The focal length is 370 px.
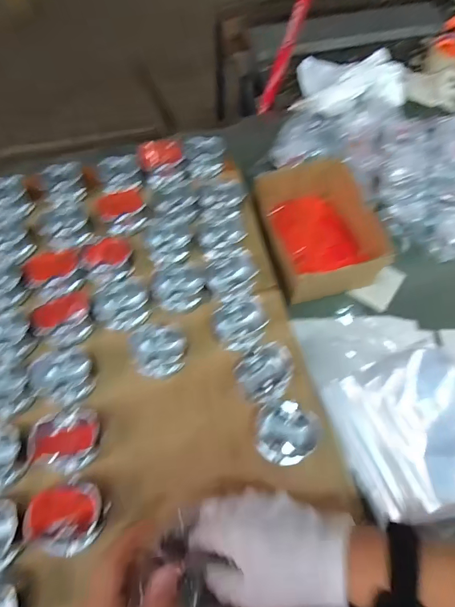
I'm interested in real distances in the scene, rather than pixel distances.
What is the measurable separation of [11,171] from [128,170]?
286mm

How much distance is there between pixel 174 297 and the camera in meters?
0.51

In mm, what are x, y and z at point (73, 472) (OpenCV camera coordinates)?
(-173, 189, 418)

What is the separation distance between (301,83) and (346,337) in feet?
2.01

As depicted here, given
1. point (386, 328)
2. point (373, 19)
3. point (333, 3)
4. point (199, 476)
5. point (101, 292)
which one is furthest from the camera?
point (333, 3)

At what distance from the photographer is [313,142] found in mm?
697

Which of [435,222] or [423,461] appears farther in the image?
[435,222]

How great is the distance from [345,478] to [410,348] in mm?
220

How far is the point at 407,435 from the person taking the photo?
498 mm

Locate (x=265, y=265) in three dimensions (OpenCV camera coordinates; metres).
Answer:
(0.058, -0.057, 0.565)

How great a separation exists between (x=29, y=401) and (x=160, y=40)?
192.4 centimetres

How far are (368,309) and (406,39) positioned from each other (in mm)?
742

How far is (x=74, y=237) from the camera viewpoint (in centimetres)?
55.4

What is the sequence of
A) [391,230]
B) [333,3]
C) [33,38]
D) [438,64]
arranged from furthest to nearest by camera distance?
[33,38] → [333,3] → [438,64] → [391,230]

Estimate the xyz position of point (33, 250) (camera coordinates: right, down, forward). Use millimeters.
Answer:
(-298, -82, 573)

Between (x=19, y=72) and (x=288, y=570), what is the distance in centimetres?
203.0

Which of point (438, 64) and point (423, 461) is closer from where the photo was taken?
point (423, 461)

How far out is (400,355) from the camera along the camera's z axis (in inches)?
22.08

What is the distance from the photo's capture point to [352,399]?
52.4cm

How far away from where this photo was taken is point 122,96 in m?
1.82

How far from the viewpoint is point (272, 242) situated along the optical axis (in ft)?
1.91

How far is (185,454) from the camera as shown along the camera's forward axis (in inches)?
17.53
